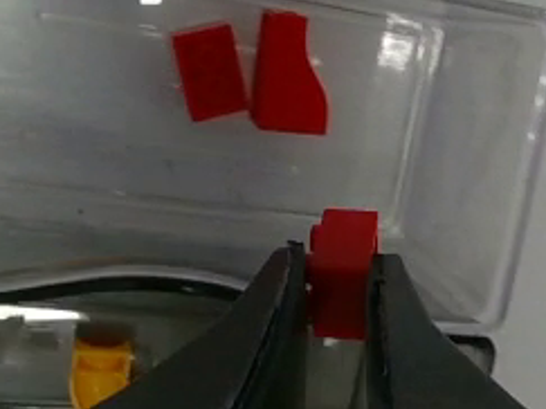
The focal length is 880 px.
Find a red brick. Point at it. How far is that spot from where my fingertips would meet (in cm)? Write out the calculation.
Where the fingertips would meet: at (339, 267), depth ≈ 14.9 cm
Red brick: at (342, 241), depth ≈ 14.5 cm
Ahead = object depth - fingertip depth = 14.5 - 14.9 = -0.4 cm
Right of the fingertips ≈ 0.1 cm
Down from the fingertips ≈ -0.5 cm
Distance = √(ahead² + right² + down²) = √((-0.4)² + 0.1² + (-0.5)²) = 0.6 cm
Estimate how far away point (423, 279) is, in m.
0.283
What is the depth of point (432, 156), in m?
0.274
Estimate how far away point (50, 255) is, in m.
0.246
